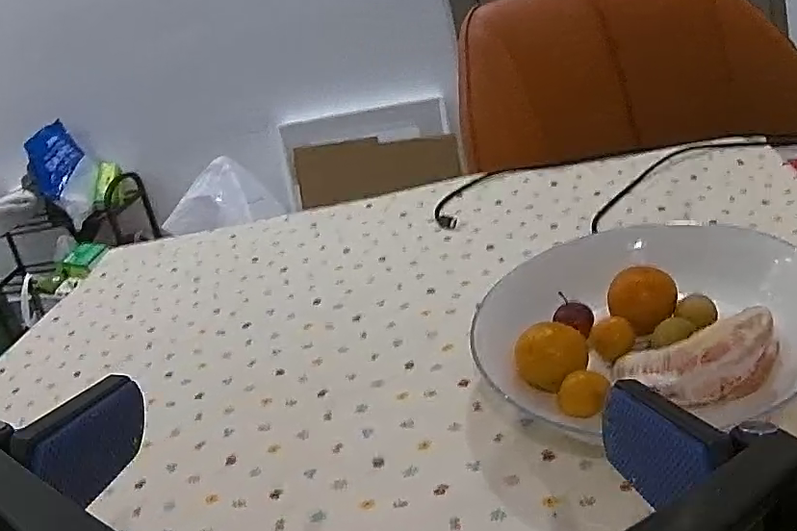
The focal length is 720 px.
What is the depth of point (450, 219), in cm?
62.3
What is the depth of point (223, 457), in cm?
39.5
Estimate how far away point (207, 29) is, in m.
1.910
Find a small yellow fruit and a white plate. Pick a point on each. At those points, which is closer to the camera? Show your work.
Small yellow fruit: pixel (549, 350), depth ≈ 36.3 cm
White plate: pixel (741, 267), depth ≈ 40.0 cm
Depths: 36.3 < 40.0
Closer: small yellow fruit
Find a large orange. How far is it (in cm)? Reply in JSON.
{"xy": [645, 294], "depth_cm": 38.7}
